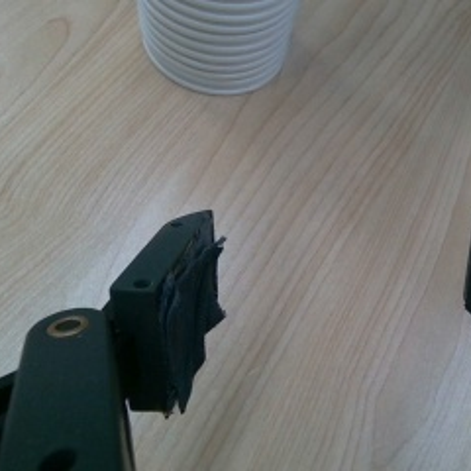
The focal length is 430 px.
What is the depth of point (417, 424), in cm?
16.3
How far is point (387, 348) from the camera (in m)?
0.172
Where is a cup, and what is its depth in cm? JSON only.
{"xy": [214, 42], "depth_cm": 17.6}
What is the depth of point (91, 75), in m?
0.195
